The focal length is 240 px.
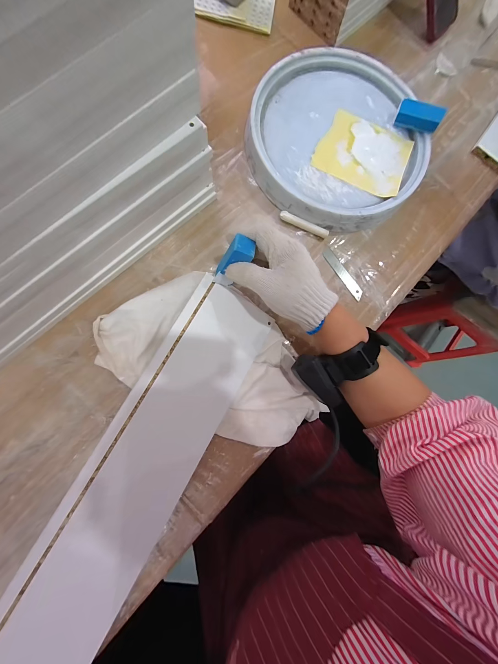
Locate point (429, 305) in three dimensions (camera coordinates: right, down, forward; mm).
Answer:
(792, -115, 1034)

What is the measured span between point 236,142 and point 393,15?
1.469 feet

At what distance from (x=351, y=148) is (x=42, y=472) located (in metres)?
0.664

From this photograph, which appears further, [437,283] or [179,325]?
[437,283]

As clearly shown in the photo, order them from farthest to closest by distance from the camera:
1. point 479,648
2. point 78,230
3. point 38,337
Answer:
point 38,337 > point 78,230 > point 479,648

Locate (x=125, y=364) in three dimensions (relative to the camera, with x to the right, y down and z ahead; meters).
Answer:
(-0.171, 0.045, 0.326)

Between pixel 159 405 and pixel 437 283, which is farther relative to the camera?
pixel 437 283

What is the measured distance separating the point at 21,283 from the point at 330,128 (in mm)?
490

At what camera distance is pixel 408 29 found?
47.1 cm

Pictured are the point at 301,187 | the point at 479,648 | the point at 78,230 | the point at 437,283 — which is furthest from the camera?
the point at 437,283

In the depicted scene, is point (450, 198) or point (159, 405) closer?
point (159, 405)

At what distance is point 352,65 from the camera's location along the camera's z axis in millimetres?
399

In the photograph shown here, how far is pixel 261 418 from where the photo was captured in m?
0.333

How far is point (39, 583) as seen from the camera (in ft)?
0.803

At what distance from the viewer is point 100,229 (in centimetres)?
27.0

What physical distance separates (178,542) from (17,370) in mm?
317

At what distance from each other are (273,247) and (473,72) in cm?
63.6

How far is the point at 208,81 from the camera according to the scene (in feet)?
1.280

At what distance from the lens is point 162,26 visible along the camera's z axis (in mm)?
178

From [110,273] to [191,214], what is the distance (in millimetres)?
151

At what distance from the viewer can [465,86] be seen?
18.24 inches

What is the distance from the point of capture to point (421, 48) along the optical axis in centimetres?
46.7

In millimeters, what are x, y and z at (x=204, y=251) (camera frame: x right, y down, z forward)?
(-68, -125, 364)
